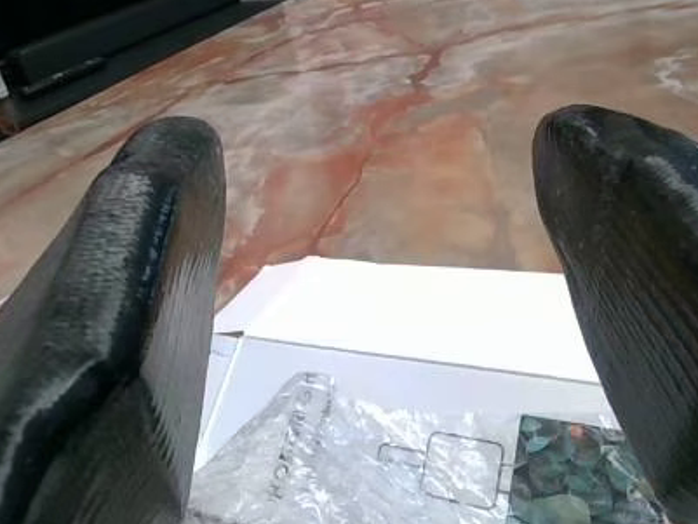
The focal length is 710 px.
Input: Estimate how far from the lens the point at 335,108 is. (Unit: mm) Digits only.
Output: 510
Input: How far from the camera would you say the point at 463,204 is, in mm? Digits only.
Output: 355
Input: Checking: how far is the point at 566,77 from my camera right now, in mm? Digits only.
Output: 469
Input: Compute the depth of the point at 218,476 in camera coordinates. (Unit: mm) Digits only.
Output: 206
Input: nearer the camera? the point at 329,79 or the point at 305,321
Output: point at 305,321
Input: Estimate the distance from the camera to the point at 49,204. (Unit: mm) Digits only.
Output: 475
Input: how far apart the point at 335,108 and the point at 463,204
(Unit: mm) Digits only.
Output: 189
